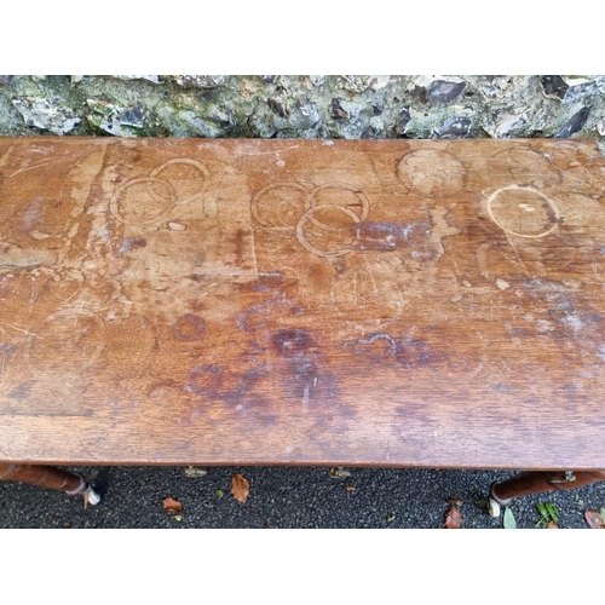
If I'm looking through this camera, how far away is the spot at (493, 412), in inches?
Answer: 43.5 in, roughly.
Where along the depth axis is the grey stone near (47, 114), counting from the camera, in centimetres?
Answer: Estimated at 136.5 cm.
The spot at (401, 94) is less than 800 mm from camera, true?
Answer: No
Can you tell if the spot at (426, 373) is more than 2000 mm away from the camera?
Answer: No
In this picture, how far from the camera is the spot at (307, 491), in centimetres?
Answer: 151.0 cm, roughly.
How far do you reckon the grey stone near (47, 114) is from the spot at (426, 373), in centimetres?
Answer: They're about 79.5 cm apart.
